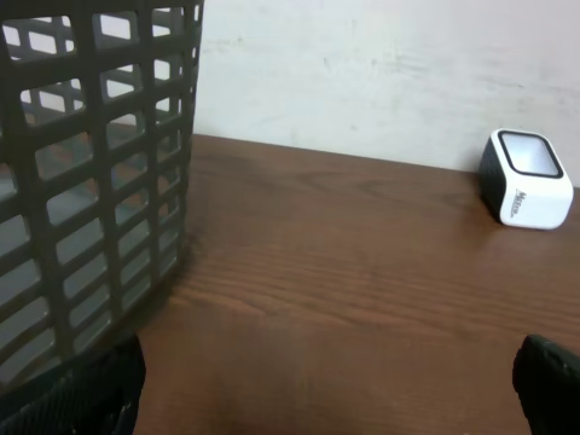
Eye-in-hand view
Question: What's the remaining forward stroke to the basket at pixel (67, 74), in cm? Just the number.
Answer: 8.6

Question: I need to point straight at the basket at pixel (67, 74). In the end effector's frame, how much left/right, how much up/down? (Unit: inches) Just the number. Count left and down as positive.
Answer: [3.9, -2.2]

